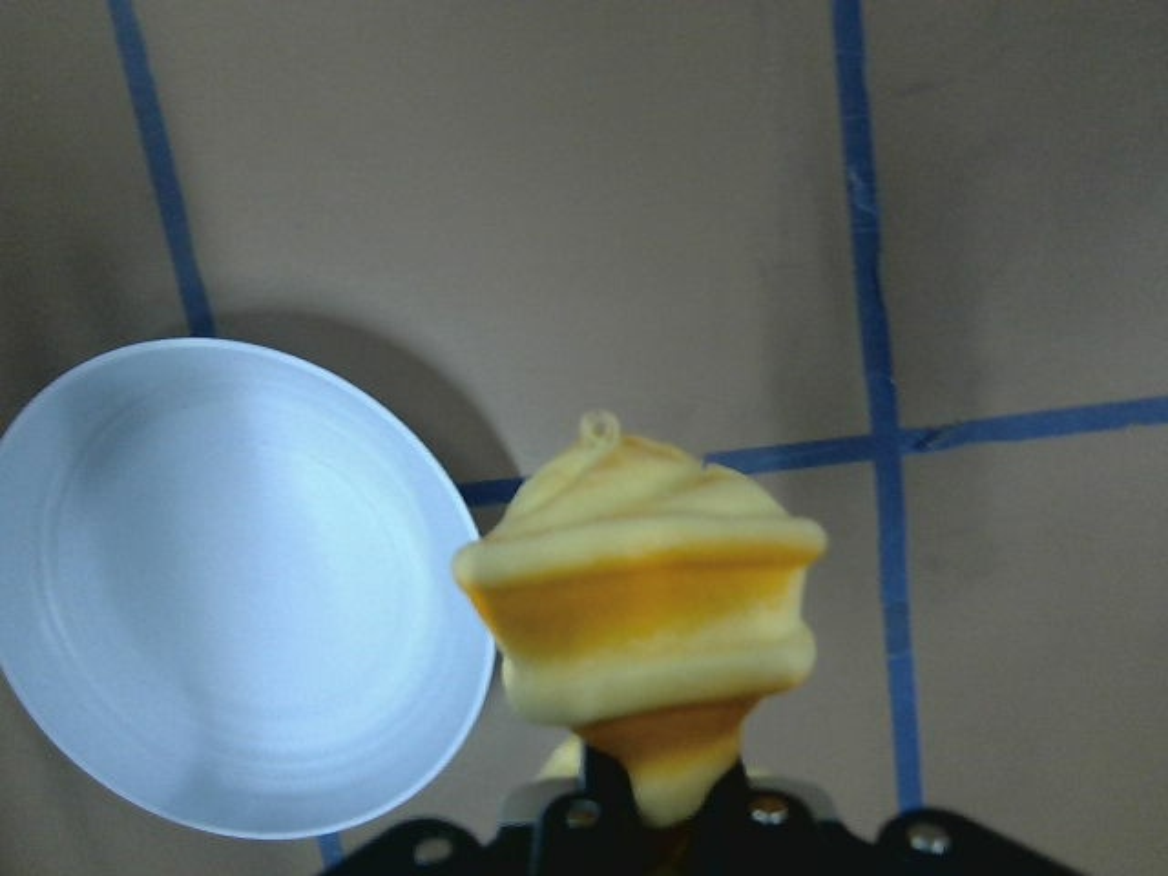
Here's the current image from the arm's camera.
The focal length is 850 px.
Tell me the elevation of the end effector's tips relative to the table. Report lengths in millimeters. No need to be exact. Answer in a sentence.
I'd estimate 167 millimetres.
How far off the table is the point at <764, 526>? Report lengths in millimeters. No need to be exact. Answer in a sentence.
It's 183 millimetres up.
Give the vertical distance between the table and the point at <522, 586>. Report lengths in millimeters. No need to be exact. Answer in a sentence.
It's 189 millimetres up.
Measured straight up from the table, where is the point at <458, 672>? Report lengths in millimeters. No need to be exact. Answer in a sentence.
It's 19 millimetres up.
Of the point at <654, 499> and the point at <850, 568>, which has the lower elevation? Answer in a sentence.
It's the point at <850, 568>.
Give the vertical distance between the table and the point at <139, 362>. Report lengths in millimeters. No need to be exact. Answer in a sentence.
It's 22 millimetres up.
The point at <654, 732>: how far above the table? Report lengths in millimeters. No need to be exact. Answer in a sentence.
Its height is 193 millimetres.
